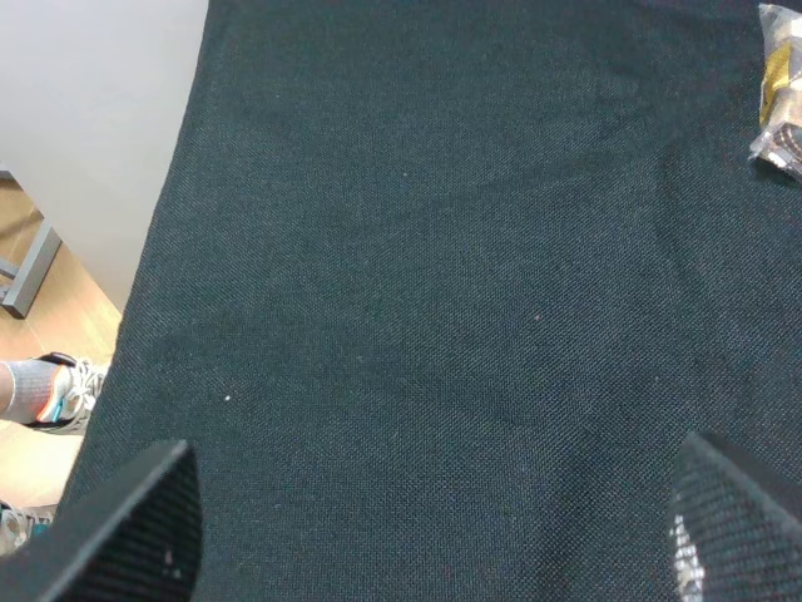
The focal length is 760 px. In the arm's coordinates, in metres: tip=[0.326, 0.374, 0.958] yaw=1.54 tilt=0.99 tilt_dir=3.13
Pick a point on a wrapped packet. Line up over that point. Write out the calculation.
Wrapped packet: at (778, 107)
Where the gripper would land: below the picture
Offset right in the picture: about 0.210 m
Offset up in the picture: about 0.299 m
Picture right, in the arm's axes = (cos(yaw), sin(yaw)) = (cos(1.54), sin(1.54)) = (0.031, 1.000)
Picture up, in the arm's axes = (-sin(yaw), cos(yaw)) = (-1.000, 0.031)
Move = offset right * picture right + offset up * picture up = 0.210 * (0.031, 1.000) + 0.299 * (-1.000, 0.031) = (-0.292, 0.219) m
Target = tip + move = (0.326, 0.374) + (-0.292, 0.219) = (0.034, 0.593) m
Distance to move = sqrt((-0.292)^2 + 0.219^2) = 0.365 m
Already lined up (within 0.02 m)? 0.365 >= 0.02, so no
